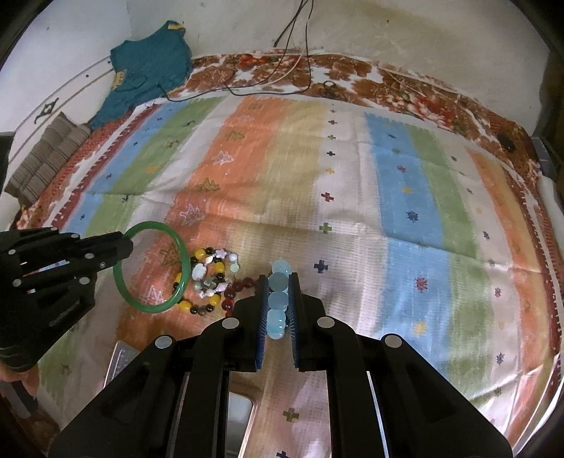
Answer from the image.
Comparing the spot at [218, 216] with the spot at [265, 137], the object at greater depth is the spot at [265, 137].
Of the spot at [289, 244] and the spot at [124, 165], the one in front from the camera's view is the spot at [289, 244].
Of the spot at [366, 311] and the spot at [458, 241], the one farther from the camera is the spot at [458, 241].
